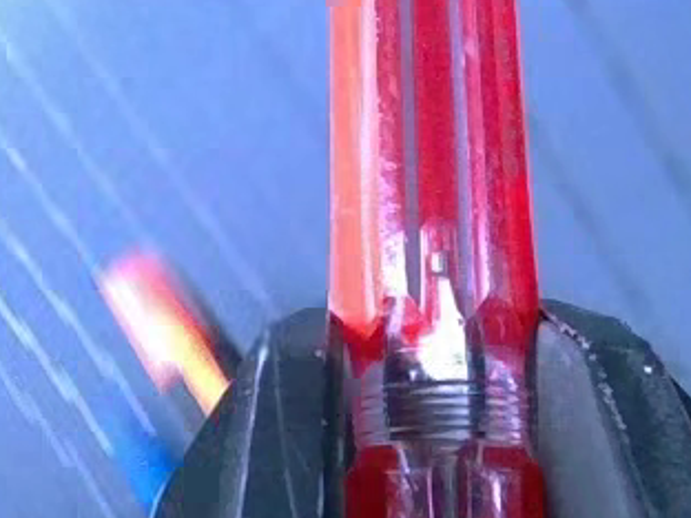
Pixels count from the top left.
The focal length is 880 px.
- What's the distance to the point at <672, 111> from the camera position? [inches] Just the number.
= 7.8
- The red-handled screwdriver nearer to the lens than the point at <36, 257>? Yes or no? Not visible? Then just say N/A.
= Yes.
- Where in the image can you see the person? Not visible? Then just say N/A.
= N/A
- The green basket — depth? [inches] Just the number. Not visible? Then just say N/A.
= N/A
